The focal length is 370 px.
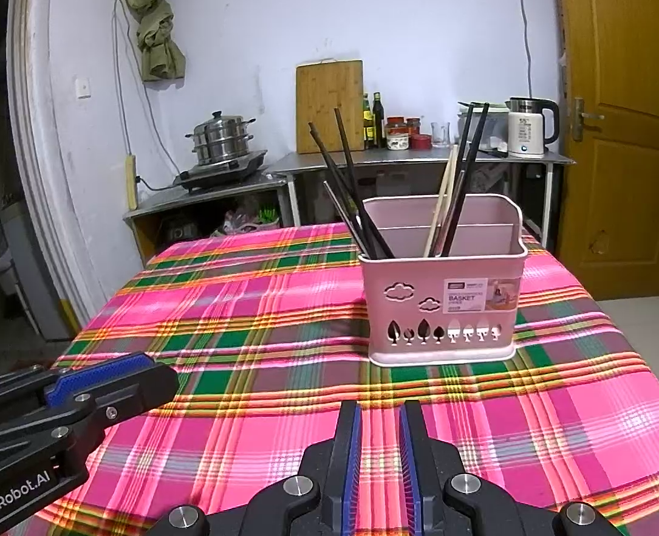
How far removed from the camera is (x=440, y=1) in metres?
1.39

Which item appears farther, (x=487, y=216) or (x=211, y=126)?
(x=211, y=126)

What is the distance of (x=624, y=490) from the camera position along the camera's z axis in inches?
6.67

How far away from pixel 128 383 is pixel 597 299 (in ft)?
6.58

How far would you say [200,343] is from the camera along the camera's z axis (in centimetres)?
43.7

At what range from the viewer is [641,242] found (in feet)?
4.54

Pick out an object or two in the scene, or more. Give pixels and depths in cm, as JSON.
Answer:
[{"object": "plaid tablecloth", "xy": [258, 337], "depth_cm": 42.9}, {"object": "steel counter", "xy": [410, 158], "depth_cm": 134.1}, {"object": "pink utensil basket", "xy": [443, 288], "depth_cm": 31.1}, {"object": "wooden door", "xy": [616, 94], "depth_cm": 112.2}]

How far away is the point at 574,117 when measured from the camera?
120.4 cm

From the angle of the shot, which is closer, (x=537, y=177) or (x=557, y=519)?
(x=557, y=519)

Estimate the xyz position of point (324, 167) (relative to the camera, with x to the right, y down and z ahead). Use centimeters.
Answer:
(-2.3, -36.7, 133.2)

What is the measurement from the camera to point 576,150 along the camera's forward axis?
125.8cm

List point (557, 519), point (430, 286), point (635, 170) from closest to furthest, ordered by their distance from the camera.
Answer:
point (557, 519), point (430, 286), point (635, 170)

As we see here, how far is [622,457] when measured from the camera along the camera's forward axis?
19.4 centimetres

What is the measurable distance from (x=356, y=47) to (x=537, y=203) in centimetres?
110.3

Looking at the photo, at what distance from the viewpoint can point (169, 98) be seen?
1.70m

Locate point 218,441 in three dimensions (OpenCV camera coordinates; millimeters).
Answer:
(-101, 147, 292)

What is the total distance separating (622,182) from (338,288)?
5.148ft

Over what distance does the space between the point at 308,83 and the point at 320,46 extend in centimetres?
20.0
